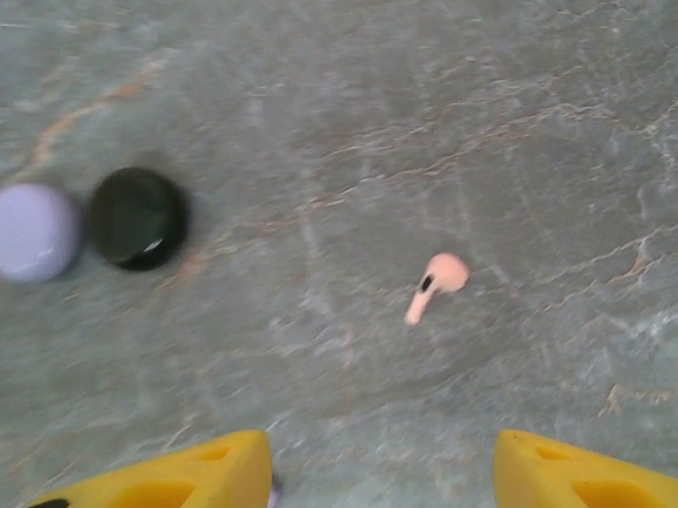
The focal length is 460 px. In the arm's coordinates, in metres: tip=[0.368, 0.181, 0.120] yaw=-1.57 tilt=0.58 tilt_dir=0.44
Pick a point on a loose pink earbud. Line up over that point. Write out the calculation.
Loose pink earbud: pixel (435, 282)
Going straight down, the gripper lands at: (446, 378)
Gap right in the picture ≈ -0.003 m
Gap up in the picture ≈ 0.039 m
Picture right, in the arm's axes = (cos(yaw), sin(yaw)) = (cos(-1.57), sin(-1.57)) = (0.001, -1.000)
Picture up, in the arm's axes = (-sin(yaw), cos(yaw)) = (1.000, 0.001)
Move = gap right * picture right + gap up * picture up = -0.003 * (0.001, -1.000) + 0.039 * (1.000, 0.001) = (0.039, 0.003) m
Target = tip + move = (0.368, 0.181) + (0.039, 0.003) = (0.407, 0.184) m
Distance to move = sqrt(0.039^2 + 0.003^2) = 0.039 m
Lined up to begin with (within 0.02 m)? 0.039 >= 0.02, so no
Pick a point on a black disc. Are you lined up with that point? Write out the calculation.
Black disc: pixel (139, 217)
Going straight down, the gripper lands at: (446, 378)
Gap right in the picture ≈ -0.134 m
Gap up in the picture ≈ 0.070 m
Picture right, in the arm's axes = (cos(yaw), sin(yaw)) = (cos(-1.57), sin(-1.57)) = (0.001, -1.000)
Picture up, in the arm's axes = (-sin(yaw), cos(yaw)) = (1.000, 0.001)
Move = gap right * picture right + gap up * picture up = -0.134 * (0.001, -1.000) + 0.070 * (1.000, 0.001) = (0.070, 0.134) m
Target = tip + move = (0.368, 0.181) + (0.070, 0.134) = (0.438, 0.315) m
Distance to move = sqrt(0.070^2 + 0.134^2) = 0.151 m
Lined up (within 0.02 m)? 0.151 >= 0.02, so no
